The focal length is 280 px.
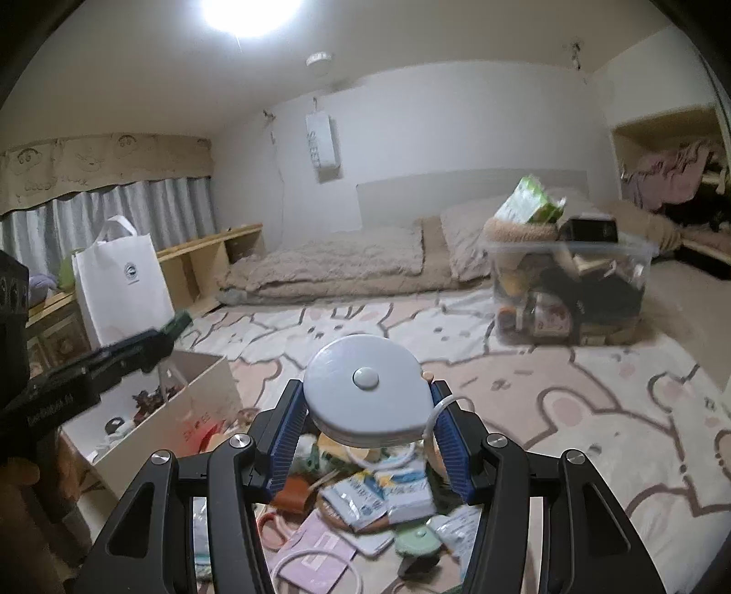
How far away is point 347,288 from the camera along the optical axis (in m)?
0.945

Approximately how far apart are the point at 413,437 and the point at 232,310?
3.448 feet

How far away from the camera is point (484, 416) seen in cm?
35.3

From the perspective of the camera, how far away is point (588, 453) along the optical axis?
0.743 ft

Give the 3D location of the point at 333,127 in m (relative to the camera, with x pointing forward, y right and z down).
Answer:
(1.138, -0.168, -0.898)

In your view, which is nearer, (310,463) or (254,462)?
(254,462)

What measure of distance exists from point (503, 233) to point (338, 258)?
0.668 metres

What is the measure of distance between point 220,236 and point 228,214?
1.400ft

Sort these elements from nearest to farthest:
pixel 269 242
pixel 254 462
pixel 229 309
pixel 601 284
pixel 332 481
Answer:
pixel 254 462 < pixel 332 481 < pixel 601 284 < pixel 229 309 < pixel 269 242

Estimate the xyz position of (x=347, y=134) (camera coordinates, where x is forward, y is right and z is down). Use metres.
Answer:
(1.141, -0.096, -0.851)

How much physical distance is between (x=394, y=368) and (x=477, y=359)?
1.388ft

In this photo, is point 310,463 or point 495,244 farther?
point 495,244

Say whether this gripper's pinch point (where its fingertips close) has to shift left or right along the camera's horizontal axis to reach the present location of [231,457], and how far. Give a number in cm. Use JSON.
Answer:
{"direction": "left", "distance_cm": 4.0}

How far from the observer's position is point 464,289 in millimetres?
862

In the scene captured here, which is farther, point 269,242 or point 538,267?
point 269,242

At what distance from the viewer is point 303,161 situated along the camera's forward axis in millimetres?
1237

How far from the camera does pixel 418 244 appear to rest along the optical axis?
1027 millimetres

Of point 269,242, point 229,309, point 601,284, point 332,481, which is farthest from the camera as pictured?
point 269,242

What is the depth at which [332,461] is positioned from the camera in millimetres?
284

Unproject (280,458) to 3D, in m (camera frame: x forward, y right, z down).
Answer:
(0.077, -0.028, 0.045)

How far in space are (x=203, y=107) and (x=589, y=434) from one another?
5.404ft

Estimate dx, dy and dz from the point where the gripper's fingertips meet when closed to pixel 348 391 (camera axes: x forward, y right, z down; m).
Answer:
(-0.021, -0.009, -0.006)

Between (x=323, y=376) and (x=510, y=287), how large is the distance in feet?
1.639

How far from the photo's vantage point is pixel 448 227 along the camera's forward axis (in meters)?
1.033

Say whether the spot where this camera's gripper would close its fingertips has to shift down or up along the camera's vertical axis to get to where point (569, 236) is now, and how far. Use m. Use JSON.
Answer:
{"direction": "up", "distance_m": 0.173}

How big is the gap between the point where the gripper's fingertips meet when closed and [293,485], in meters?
0.235

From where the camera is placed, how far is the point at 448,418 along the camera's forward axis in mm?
91
